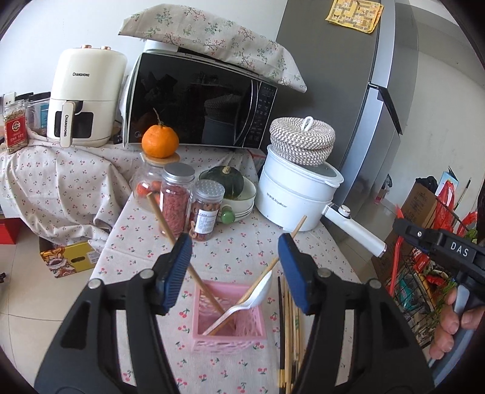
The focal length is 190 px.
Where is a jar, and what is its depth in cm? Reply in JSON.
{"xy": [208, 195], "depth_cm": 32.9}
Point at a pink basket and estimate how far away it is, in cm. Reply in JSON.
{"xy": [229, 339], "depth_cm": 13.8}
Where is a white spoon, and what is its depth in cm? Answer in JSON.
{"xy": [260, 292], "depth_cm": 15.6}
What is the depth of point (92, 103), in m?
0.347
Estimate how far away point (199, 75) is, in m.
0.420
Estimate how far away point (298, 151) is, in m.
0.386
